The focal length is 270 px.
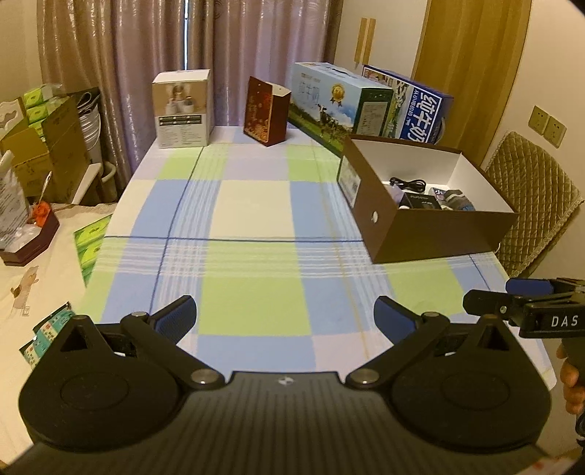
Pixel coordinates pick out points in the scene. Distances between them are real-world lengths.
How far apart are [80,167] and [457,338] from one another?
1.47 m

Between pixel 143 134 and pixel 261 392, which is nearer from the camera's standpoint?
pixel 261 392

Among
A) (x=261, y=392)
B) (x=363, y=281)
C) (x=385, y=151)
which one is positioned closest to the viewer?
(x=261, y=392)

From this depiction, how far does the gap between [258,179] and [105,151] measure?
1.42 meters

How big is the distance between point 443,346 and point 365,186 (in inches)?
16.09

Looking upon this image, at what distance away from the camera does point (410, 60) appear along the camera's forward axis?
26.48 inches

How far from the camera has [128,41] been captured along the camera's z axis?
3.315 feet

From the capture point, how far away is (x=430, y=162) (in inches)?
23.69

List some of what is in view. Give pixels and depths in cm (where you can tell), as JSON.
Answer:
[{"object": "blue carton", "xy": [420, 105], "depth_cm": 62.4}, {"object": "white carton", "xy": [182, 109], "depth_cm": 57.3}, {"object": "dark red open box", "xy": [267, 109], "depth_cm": 62.0}, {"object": "brown cardboard box", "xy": [435, 234], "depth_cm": 41.2}, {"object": "quilted chair", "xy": [534, 204]}]

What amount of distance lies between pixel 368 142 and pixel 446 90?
1.633 feet

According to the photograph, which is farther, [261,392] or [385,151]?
[385,151]

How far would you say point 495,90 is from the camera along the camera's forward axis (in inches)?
28.09

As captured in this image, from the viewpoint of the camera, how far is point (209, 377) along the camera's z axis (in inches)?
2.32

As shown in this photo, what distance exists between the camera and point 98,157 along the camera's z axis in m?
1.30

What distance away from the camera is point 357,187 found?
495 mm

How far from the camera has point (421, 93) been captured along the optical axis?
604mm

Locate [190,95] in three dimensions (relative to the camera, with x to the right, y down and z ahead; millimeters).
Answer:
(-226, -319, 553)

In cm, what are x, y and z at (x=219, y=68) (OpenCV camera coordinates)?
(-37.3, -90.9, 128.5)
